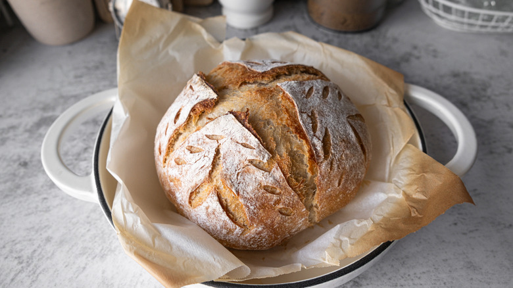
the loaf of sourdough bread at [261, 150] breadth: 20.0 centimeters
